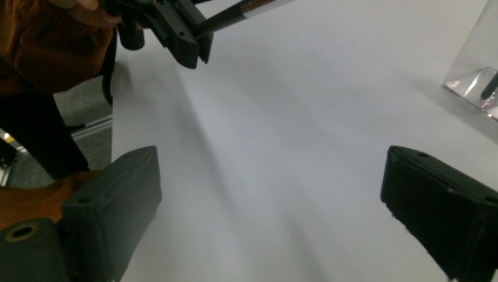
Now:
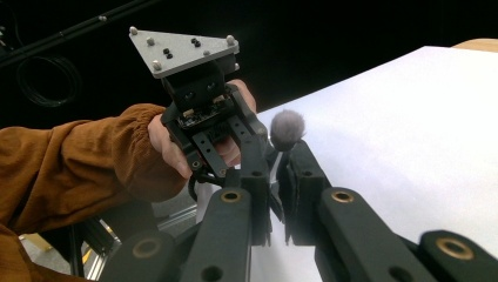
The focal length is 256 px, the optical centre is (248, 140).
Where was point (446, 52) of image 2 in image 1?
out of view
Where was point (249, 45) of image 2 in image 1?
out of view
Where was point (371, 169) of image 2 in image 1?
[297, 71]
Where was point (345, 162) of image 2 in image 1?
[274, 63]
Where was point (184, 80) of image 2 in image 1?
moved
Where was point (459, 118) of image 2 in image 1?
[380, 30]
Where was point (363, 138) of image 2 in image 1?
[294, 41]
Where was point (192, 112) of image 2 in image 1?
out of view
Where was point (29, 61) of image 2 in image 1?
out of view
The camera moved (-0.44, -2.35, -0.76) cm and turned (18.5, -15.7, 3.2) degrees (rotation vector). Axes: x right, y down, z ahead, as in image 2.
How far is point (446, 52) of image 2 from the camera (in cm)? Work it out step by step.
Match in image 1: out of view, so can't triangulate
Estimated depth ~ 45.4 cm
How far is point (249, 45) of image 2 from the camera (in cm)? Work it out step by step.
Match in image 1: out of view, so can't triangulate
Estimated depth ~ 92.5 cm
